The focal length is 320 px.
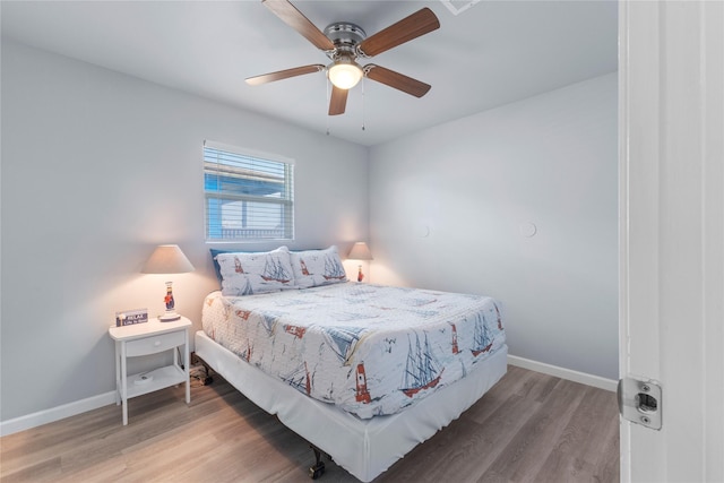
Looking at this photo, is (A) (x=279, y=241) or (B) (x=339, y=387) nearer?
(B) (x=339, y=387)

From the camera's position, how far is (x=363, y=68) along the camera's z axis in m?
2.01

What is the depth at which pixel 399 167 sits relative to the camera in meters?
4.11

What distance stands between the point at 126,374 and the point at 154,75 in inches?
90.9

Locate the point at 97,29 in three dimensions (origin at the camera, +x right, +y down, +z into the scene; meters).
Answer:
(-1.68, -1.34, 2.01)

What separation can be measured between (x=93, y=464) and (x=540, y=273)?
3511 mm

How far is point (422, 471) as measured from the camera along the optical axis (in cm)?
170

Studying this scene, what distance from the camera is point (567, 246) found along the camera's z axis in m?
2.80

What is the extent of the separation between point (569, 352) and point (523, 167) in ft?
5.67

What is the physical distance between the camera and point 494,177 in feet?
10.6

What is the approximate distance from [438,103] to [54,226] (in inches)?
129

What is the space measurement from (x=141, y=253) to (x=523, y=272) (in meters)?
3.39

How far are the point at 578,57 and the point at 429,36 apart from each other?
3.87 feet

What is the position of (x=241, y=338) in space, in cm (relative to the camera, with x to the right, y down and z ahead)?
(-87, 70, 228)

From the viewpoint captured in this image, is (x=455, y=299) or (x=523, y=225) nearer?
(x=455, y=299)

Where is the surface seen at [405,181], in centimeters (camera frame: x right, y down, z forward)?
(56, -76, 404)

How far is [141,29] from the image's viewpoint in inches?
79.0

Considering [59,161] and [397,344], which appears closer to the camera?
[397,344]

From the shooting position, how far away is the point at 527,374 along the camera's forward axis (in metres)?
2.90

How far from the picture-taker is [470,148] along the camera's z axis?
3414 mm

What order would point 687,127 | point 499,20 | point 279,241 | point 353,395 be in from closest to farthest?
point 687,127 → point 353,395 → point 499,20 → point 279,241

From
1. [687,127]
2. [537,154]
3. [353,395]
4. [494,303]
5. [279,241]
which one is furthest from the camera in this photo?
[279,241]

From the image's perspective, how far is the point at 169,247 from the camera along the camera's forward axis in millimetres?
2549
